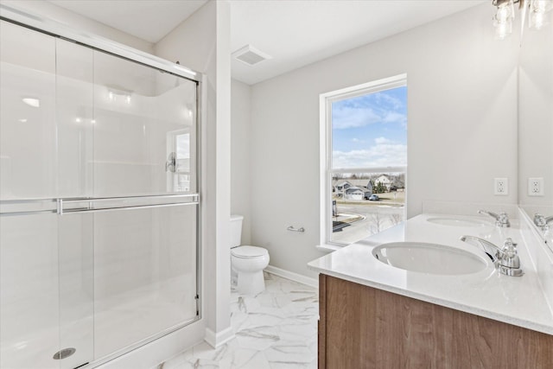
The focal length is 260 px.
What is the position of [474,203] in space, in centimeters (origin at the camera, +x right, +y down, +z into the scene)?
(146, 14, 194)

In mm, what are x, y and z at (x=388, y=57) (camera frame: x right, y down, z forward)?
(1001, -1136, 2352)

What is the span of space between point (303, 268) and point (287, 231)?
0.46 meters

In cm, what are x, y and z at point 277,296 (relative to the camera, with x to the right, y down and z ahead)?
(1, 110, 258)

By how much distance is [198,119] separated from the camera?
1.94 metres

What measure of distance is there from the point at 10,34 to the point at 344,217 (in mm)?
2773

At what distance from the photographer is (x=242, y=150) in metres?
3.41

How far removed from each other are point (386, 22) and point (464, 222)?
5.48ft

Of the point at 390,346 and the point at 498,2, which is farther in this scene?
the point at 498,2

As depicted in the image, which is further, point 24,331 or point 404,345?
point 24,331

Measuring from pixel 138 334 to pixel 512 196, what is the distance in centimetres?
266

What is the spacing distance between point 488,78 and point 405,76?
23.4 inches

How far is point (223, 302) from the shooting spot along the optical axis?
74.6 inches

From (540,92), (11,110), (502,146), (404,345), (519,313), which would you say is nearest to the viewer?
(519,313)

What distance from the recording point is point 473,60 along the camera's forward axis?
194 centimetres

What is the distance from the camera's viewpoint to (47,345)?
62.4 inches

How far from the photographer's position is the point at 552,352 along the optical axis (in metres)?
0.56

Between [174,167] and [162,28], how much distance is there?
1321mm

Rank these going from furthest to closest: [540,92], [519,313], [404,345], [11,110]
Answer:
[11,110] → [540,92] → [404,345] → [519,313]

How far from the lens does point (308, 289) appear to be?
9.04 ft

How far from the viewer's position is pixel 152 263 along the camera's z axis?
1.99 metres

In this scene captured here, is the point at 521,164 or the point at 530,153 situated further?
the point at 521,164

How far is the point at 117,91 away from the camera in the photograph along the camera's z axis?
68.4 inches
